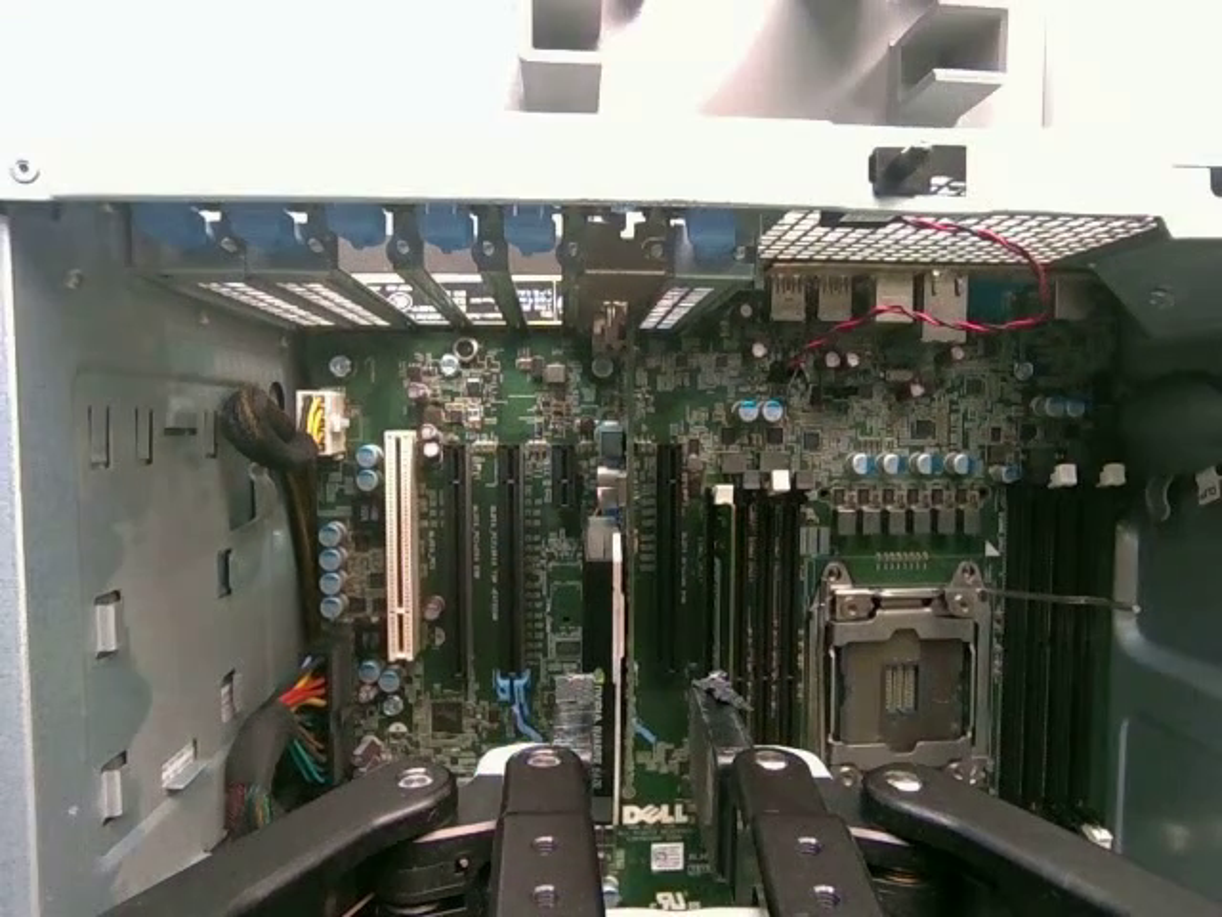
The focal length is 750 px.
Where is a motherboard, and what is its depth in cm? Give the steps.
Location: (680, 457)
Opposite edges: (349, 641), (1007, 553)
Apparent size = sqrt((1007 - 349)**2 + (641 - 553)**2) = 664 px
Physical size ~ 26.6 cm
Depth = focal length * physical size / apparent size = 750 * 26.6 / 664 = 30.0 cm
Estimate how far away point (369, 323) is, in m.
0.268
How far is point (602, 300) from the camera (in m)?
0.215
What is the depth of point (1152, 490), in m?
0.289
